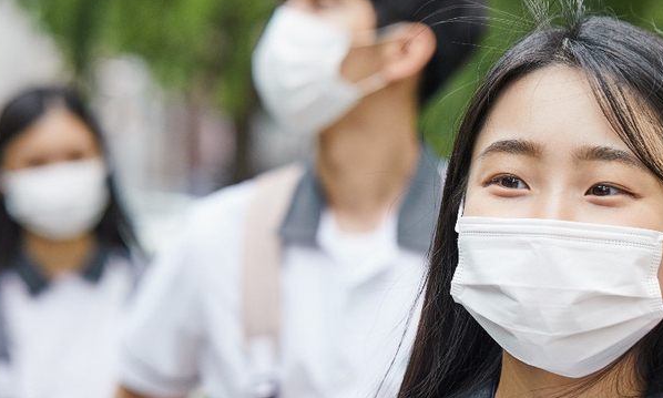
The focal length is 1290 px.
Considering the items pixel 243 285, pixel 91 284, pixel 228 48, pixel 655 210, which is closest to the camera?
pixel 655 210

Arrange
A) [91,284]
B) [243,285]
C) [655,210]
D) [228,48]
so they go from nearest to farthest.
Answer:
[655,210], [243,285], [91,284], [228,48]

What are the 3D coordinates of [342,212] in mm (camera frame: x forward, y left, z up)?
(2619, -21, -27)

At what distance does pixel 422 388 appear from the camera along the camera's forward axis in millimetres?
1789

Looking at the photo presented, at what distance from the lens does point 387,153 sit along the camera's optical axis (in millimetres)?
2680

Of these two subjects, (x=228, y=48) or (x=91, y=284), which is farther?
(x=228, y=48)

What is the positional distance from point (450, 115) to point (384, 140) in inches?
40.8

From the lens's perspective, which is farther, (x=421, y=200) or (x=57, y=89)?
(x=57, y=89)

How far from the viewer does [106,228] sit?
12.7 feet

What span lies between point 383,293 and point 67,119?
5.49 feet

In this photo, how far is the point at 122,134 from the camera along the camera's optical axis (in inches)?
1284

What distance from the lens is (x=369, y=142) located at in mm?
2688

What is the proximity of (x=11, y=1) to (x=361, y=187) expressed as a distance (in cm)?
653

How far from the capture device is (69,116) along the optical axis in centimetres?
381

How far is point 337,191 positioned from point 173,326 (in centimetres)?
43

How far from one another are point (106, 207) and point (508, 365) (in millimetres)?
2335

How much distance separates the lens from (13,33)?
2217cm

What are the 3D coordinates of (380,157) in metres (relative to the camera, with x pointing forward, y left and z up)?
(2.67, -0.10, 0.08)

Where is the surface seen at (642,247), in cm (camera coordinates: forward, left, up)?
(158, -38, -6)

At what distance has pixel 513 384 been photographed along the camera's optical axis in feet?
5.61

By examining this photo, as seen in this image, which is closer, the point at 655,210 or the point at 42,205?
the point at 655,210

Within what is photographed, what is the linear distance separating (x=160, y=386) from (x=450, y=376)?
0.99 metres

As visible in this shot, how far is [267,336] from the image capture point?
2.44m
